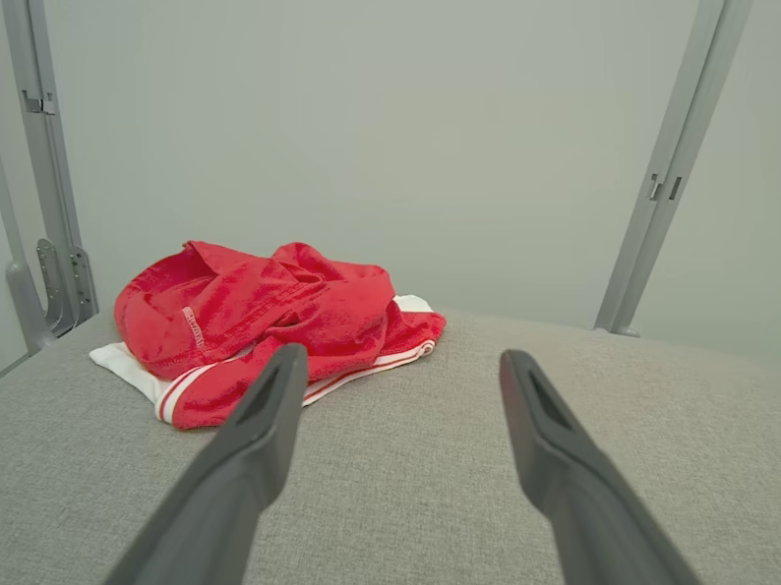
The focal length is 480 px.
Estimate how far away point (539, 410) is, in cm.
8.5
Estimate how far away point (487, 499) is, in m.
0.275
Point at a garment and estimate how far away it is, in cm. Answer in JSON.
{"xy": [218, 303], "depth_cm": 37.4}
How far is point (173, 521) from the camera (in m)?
0.065
